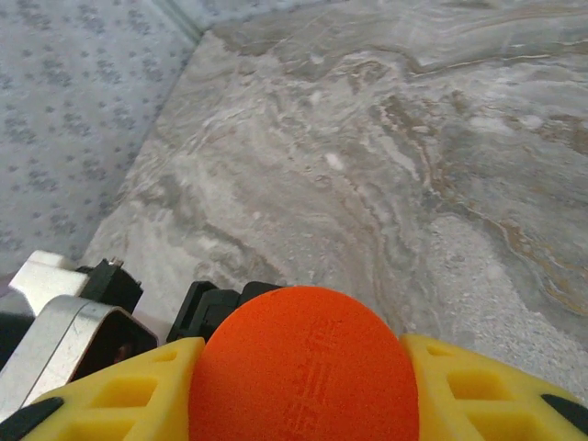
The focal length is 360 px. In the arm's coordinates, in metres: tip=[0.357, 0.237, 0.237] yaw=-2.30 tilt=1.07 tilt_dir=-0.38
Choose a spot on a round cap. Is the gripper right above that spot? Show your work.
Round cap: at (303, 367)
Going straight down, the gripper lands at: (299, 356)
Gap right in the picture ≈ 0.009 m
Gap up in the picture ≈ -0.005 m
Picture right, in the arm's axes = (cos(yaw), sin(yaw)) = (cos(-2.30), sin(-2.30)) = (-0.666, -0.746)
Picture up, in the arm's axes = (-sin(yaw), cos(yaw)) = (0.746, -0.666)
Move = gap right × picture right + gap up × picture up = 0.009 × (-0.666, -0.746) + (-0.005) × (0.746, -0.666) = (-0.010, -0.003) m
New position = tip + move = (0.357, 0.237) + (-0.010, -0.003) = (0.347, 0.234) m
Distance to move = √((-0.010)² + (-0.003)²) = 0.010 m
Lined up (within 0.02 m)? 0.010 < 0.02, so yes
